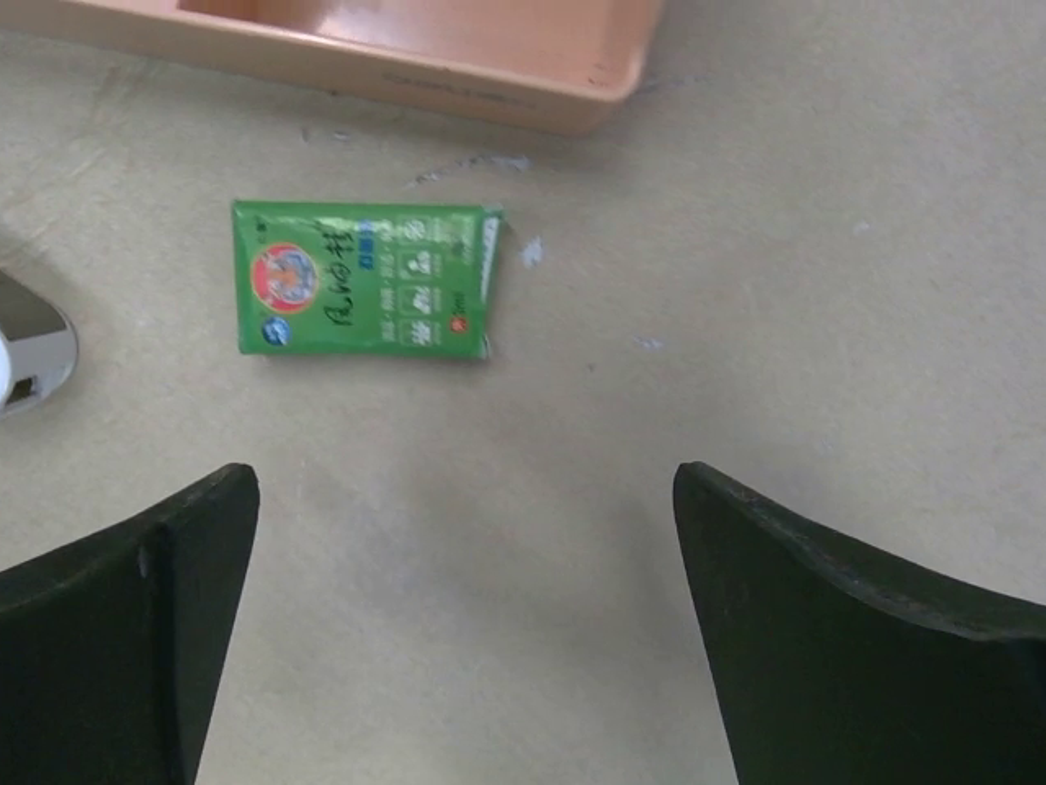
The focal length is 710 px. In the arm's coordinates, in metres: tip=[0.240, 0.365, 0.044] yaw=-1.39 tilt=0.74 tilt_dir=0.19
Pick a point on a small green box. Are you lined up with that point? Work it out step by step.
Small green box: pixel (365, 277)
Going straight down, the gripper lands at: (467, 441)
Error right in the picture: about -0.022 m
Error up in the picture: about 0.042 m
Picture right, in the arm's axes = (cos(yaw), sin(yaw)) = (cos(-1.39), sin(-1.39)) = (0.180, -0.984)
Picture up, in the arm's axes = (-sin(yaw), cos(yaw)) = (0.984, 0.180)
Move = error right * picture right + error up * picture up = -0.022 * (0.180, -0.984) + 0.042 * (0.984, 0.180) = (0.037, 0.029) m
New position = tip + move = (0.240, 0.365) + (0.037, 0.029) = (0.277, 0.394) m
Distance to move = sqrt(0.037^2 + 0.029^2) = 0.047 m
Lined up (within 0.02 m)? 0.047 >= 0.02, so no
